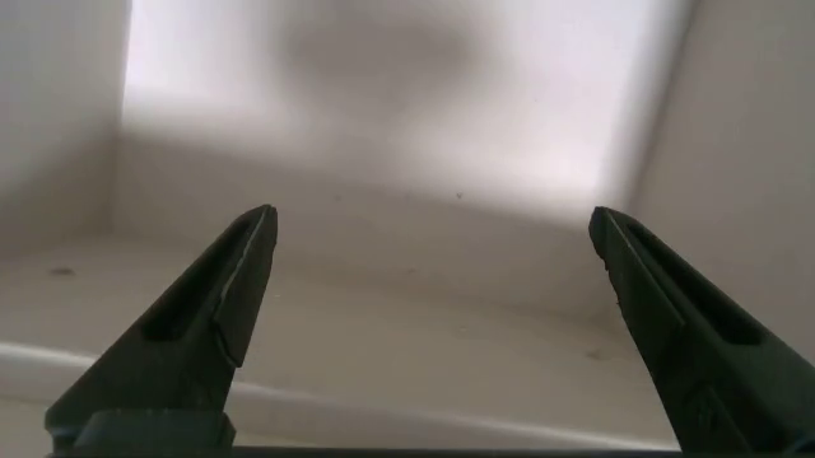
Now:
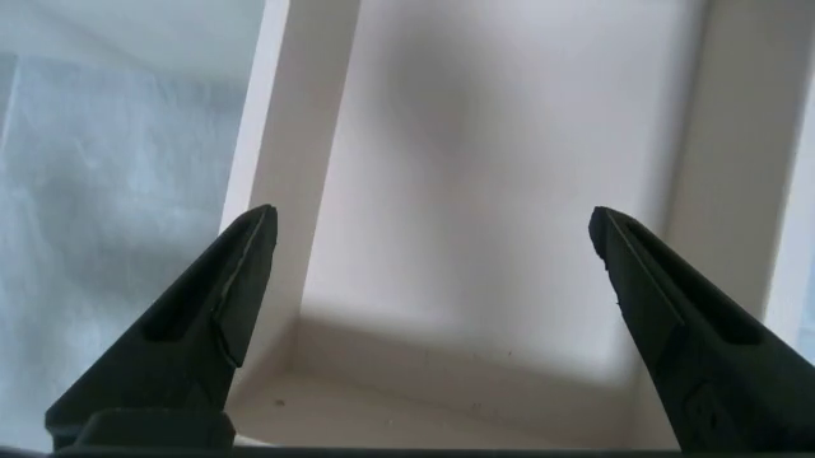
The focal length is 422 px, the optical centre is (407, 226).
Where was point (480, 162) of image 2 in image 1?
[376, 71]
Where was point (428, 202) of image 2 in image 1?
[293, 135]
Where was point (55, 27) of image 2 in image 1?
out of view
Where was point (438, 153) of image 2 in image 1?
[307, 51]
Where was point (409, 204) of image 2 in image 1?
[261, 136]
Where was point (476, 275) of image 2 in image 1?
[369, 247]
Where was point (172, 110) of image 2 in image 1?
out of view
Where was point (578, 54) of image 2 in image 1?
out of view
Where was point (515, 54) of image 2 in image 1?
out of view
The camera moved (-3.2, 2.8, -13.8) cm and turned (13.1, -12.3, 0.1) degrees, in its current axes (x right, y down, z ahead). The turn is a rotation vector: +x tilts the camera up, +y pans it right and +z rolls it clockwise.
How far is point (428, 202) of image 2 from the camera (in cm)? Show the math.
Same point in image 1: (293, 135)
Lens distortion: small
Without the rotation = (293, 135) rotated by (-13.1, 12.3, -0.1) degrees = (388, 235)
Parallax in x = 388 − 428 = -40 px
Pixels from centre = 388 − 407 = -19 px
Depth = (focal length × move right − pixels from centre × move ahead) / parallax = (422 × (-3.2) − (-19) × (-13.8)) / (-40) = (-1350.4 − 262.2) / (-40) = -1612.6 / (-40) = 40.3 cm
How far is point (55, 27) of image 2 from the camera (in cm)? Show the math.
Same point in image 1: out of view, so can't triangulate
Estimated depth ≈ 58.9 cm
